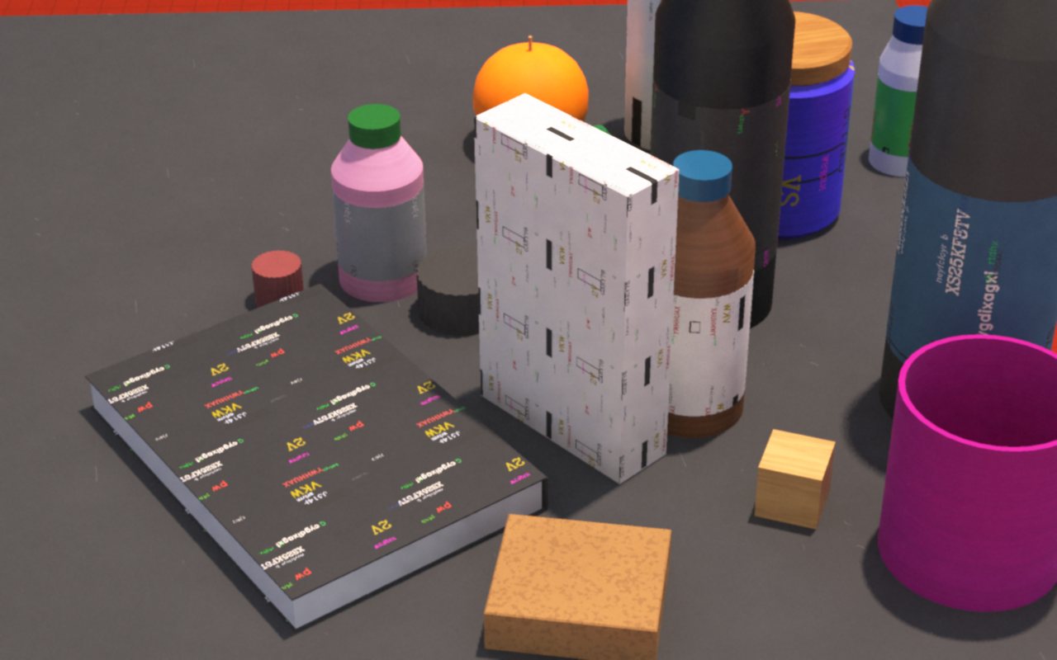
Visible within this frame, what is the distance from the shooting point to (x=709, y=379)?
3.350 ft

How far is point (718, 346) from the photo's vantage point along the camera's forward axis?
1.010 meters

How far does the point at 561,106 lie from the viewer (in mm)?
1251

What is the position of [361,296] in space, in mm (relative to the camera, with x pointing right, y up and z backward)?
(-100, 20, -1152)

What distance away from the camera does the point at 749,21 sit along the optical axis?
101.1 cm

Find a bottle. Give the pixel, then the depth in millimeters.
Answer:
(708, 300), 991 millimeters

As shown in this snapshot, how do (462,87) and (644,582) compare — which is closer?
(644,582)

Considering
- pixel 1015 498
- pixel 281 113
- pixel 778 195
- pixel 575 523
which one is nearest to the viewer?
pixel 1015 498

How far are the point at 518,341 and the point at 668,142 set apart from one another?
0.467ft

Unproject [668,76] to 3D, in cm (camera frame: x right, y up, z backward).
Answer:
(7.6, 13.7, -104.0)

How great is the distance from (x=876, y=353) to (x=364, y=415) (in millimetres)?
300

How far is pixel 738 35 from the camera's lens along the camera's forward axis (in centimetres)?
101.2

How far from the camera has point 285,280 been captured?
1.130 meters

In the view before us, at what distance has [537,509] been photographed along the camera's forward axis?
0.993 m

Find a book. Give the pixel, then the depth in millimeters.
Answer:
(315, 453), 999 millimeters

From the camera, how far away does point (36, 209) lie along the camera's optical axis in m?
1.239

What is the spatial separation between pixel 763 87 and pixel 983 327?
0.568 ft

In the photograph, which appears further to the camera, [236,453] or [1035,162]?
[236,453]

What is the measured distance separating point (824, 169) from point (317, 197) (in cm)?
32.7
